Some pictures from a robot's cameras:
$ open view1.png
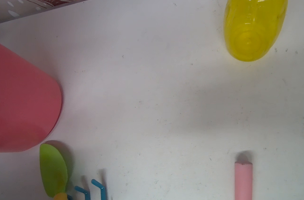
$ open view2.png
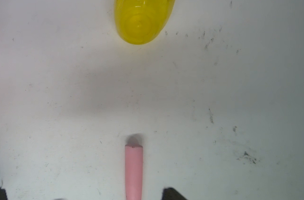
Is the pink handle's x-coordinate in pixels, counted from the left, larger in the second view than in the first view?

no

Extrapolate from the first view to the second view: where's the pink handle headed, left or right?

left

